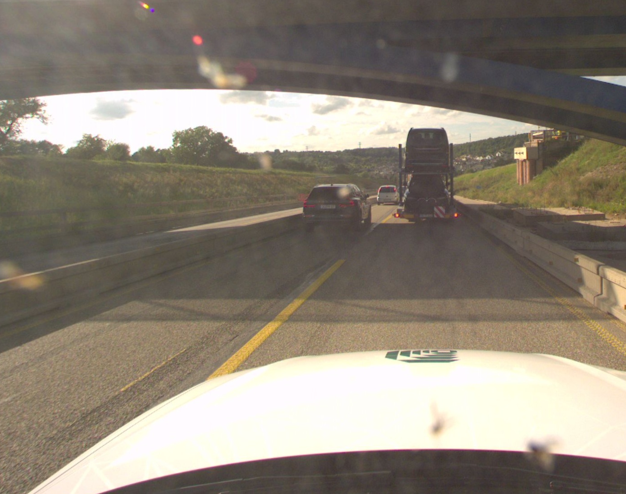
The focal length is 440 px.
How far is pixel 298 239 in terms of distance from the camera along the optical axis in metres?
13.3

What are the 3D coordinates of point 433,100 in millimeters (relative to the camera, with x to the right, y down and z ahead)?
(5231, -6266, 17911)

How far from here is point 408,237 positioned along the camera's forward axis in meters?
12.6

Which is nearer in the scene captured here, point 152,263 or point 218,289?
point 218,289

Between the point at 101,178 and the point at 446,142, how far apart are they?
67231 millimetres

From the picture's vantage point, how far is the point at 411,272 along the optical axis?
749cm

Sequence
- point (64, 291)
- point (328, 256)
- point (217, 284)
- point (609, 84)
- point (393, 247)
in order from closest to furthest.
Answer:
point (64, 291) < point (217, 284) < point (328, 256) < point (393, 247) < point (609, 84)

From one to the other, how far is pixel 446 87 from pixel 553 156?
31.6 m

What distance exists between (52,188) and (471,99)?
192 feet

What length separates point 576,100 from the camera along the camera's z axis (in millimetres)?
12089

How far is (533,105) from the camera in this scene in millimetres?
16870

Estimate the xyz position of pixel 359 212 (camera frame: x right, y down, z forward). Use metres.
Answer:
(1.60, -1.10, 14.50)

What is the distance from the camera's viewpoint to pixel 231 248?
1145 centimetres

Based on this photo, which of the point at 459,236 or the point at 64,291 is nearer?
the point at 64,291

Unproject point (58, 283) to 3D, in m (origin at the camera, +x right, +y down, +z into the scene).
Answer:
(-3.15, 0.40, 6.75)

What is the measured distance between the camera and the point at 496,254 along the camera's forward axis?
8.91 metres

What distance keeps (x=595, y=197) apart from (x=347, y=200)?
1986cm

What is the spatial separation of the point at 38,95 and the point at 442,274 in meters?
24.1

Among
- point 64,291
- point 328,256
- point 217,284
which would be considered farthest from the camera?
point 328,256

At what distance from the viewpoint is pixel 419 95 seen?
59.0ft

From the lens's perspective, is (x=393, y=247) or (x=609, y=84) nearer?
(x=393, y=247)

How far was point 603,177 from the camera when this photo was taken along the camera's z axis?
2517 cm

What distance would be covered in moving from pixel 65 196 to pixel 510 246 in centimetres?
6265
